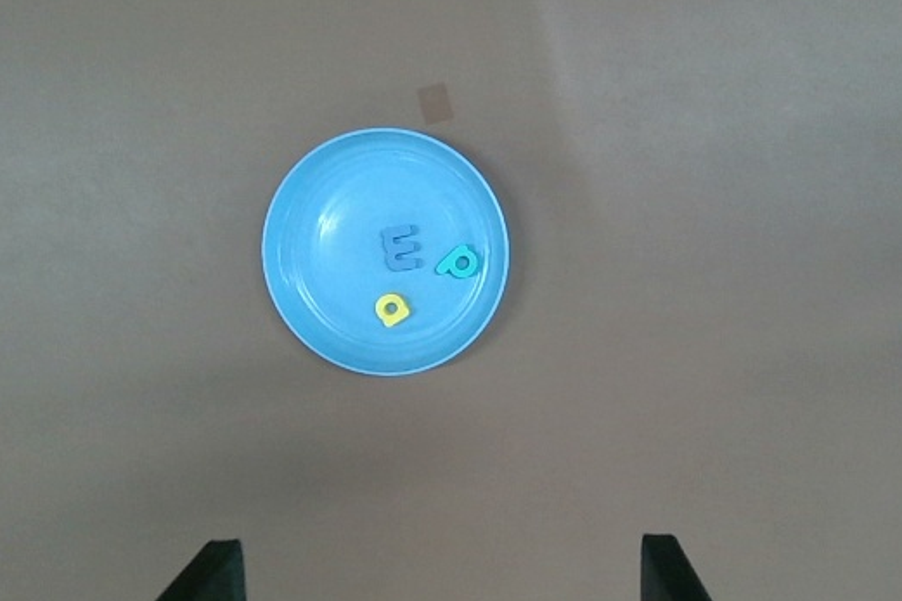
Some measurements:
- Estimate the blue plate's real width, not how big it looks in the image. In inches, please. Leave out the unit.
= 7.8
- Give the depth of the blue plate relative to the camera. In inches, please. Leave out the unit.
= 21.8
